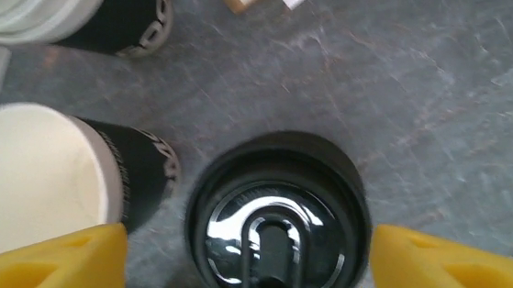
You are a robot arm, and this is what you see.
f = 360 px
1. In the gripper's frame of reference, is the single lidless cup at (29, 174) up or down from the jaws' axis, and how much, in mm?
Move 46 mm down.
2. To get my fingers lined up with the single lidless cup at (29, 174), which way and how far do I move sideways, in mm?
From here, 120 mm to the left.
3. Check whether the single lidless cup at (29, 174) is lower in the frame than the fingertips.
No.
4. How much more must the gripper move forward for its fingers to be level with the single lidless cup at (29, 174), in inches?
About 3.5 in.
